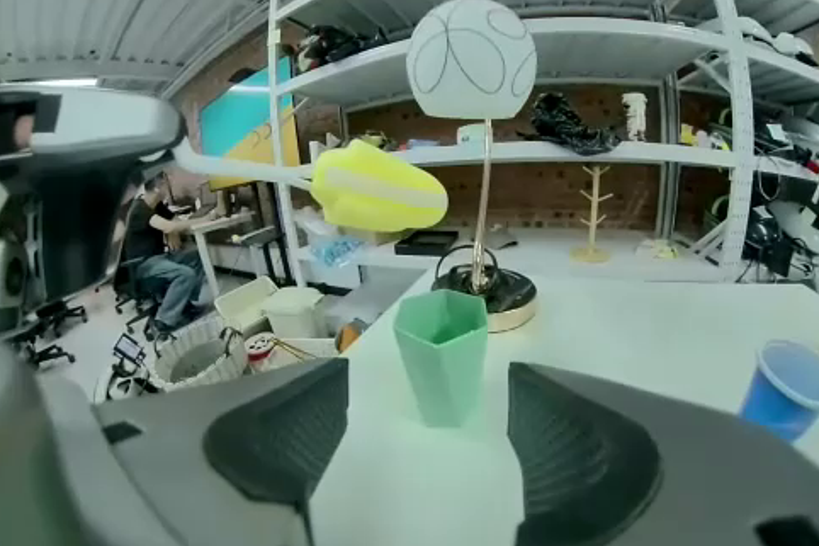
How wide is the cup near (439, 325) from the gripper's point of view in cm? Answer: 5.2
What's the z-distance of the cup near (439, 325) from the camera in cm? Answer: 20.4
